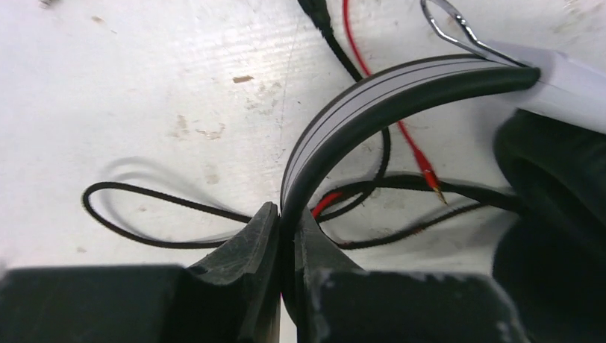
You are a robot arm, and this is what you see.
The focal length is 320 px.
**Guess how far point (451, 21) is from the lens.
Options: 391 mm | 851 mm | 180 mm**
180 mm

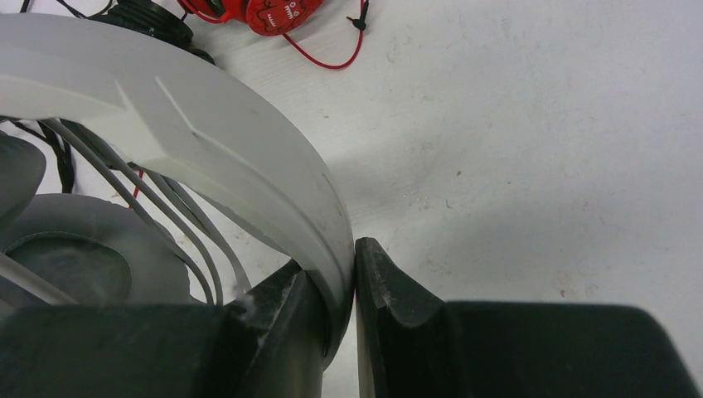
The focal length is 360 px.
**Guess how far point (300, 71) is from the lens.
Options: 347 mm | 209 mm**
347 mm

